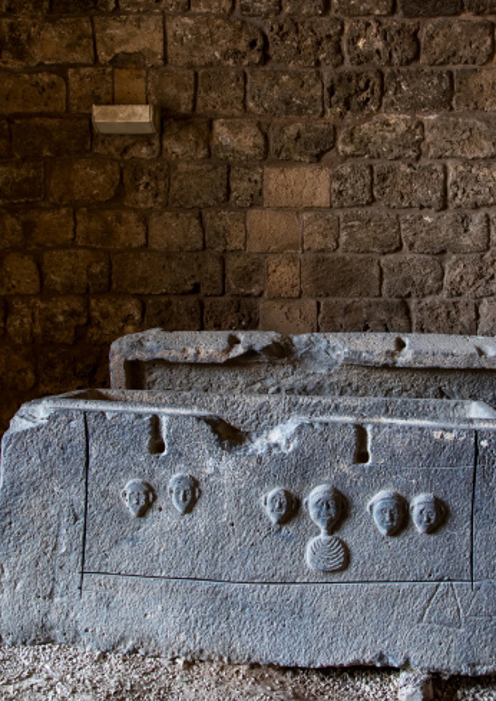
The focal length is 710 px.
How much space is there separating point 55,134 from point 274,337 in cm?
162

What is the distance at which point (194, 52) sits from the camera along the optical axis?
326cm

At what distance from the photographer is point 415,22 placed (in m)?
3.14

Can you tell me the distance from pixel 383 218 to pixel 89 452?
1788mm

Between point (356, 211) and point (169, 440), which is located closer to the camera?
point (169, 440)

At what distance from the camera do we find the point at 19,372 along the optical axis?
3.49 metres

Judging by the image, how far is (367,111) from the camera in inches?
126

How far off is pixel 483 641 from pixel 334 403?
80 centimetres

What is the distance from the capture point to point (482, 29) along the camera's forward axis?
10.2ft

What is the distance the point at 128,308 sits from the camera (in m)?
3.41

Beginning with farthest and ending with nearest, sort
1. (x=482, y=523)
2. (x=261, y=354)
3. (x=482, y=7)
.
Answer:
(x=482, y=7)
(x=261, y=354)
(x=482, y=523)

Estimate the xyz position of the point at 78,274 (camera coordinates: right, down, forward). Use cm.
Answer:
(-81, -37, 341)

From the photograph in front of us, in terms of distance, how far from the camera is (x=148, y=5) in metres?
3.25

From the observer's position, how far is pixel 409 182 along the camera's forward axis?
322 cm

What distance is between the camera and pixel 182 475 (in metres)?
2.14

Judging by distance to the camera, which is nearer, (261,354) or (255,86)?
(261,354)

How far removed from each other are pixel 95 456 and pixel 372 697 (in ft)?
3.52

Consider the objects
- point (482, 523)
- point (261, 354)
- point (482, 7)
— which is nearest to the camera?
point (482, 523)

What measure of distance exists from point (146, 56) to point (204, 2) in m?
0.37

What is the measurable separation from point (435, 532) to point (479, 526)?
13 centimetres

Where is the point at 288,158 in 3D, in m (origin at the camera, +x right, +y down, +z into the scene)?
(0.19, -0.90, 3.27)

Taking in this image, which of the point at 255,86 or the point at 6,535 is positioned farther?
the point at 255,86

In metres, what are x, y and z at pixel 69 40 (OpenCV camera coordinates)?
(-0.84, -1.46, 3.31)
